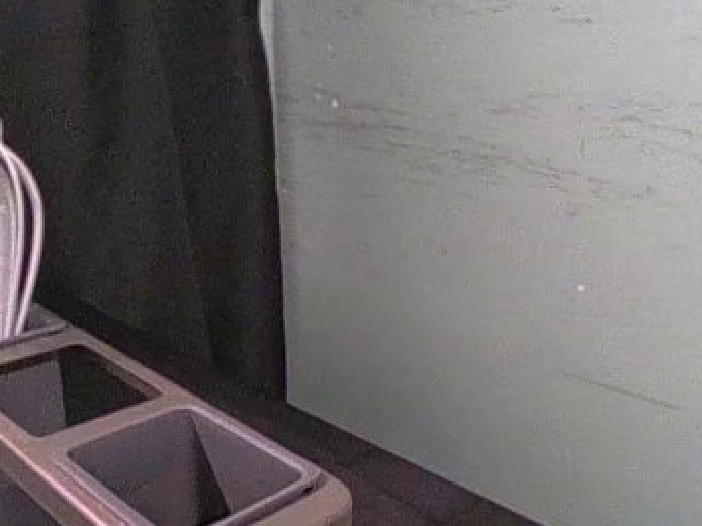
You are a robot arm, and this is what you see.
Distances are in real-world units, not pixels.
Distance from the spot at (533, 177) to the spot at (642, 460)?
11.4 inches
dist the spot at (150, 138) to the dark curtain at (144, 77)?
2.7 inches
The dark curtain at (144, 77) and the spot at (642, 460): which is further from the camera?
the dark curtain at (144, 77)
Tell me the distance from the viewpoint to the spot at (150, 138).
37.2 inches
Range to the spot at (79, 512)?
8.1 inches
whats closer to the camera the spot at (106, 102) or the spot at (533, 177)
the spot at (533, 177)
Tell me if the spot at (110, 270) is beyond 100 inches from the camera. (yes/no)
no
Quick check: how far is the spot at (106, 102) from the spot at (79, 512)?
30.5 inches
